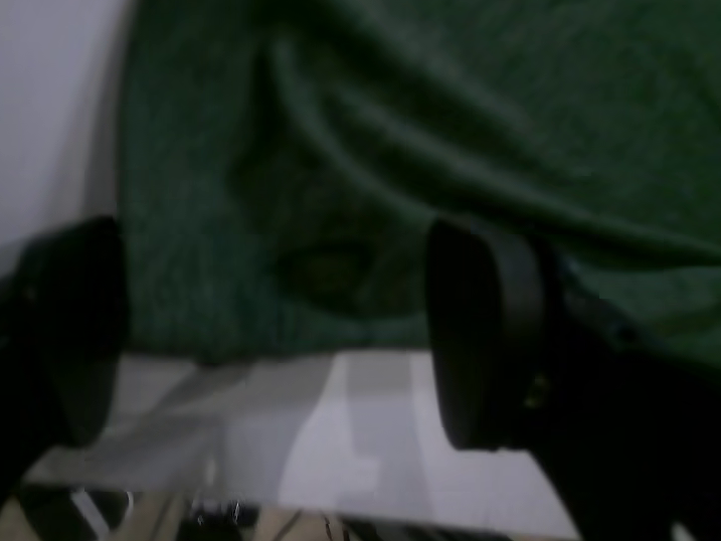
Q: What's the distance to the surface at (x=96, y=8) from the camera position (inches)? Leave out the unit.
A: 4.2
Q: Next: the surface at (x=239, y=253) or the surface at (x=438, y=189), which is closer to the camera?
A: surface at (x=239, y=253)
Q: What's the range from the camera to the surface at (x=376, y=243) (inches)? Leave out the unit.
A: 5.6
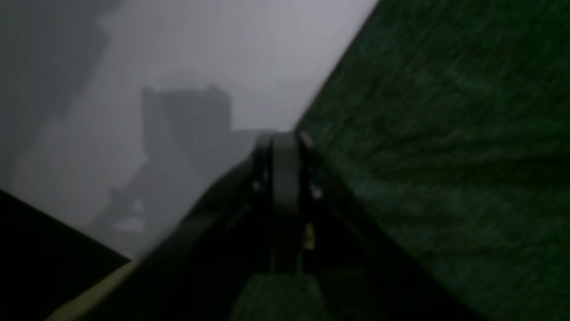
Q: What's the distance to the surface at (x=379, y=55) from the camera position (inches)? Leave out the unit.
A: 5.4
Q: Next: the surface at (x=108, y=79) or the surface at (x=553, y=280), which is closer to the camera?
A: surface at (x=553, y=280)
Q: What's the range from the camera to the surface at (x=54, y=31) (inches)? Leave out the unit.
A: 6.8
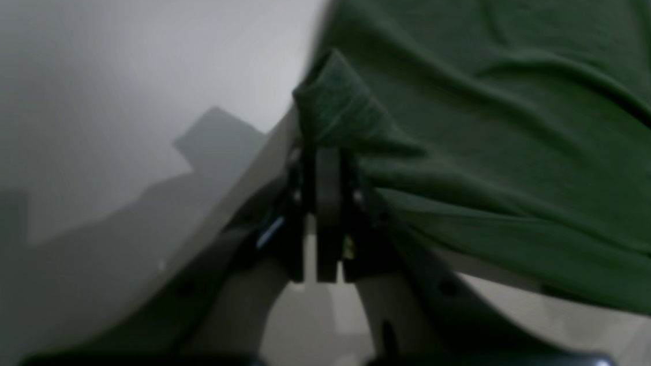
Q: What's the distance to the surface at (x=15, y=222) from the camera position (inches)? Leave out the unit.
A: 6.0
Q: Next: the surface at (x=151, y=180) or the surface at (x=342, y=310), which is closer to the camera?
A: surface at (x=151, y=180)
Q: What's the range from the camera to the surface at (x=482, y=314) (inches)? Leave out the unit.
A: 2.2
